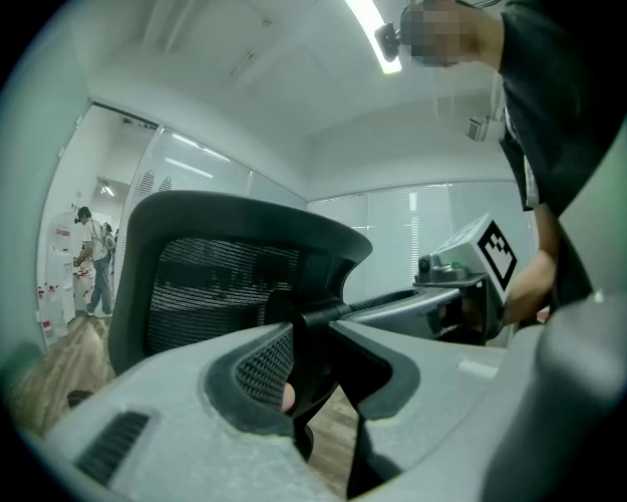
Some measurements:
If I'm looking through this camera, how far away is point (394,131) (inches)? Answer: Maybe 77.6 in.
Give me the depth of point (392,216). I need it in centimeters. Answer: About 202.7 cm.
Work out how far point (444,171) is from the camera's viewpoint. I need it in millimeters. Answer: Depth: 1599 mm.
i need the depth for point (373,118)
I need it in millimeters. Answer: Maybe 2146 mm.
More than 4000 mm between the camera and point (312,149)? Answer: Nope
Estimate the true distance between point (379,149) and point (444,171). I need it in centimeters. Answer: That's roughly 109.0 cm.
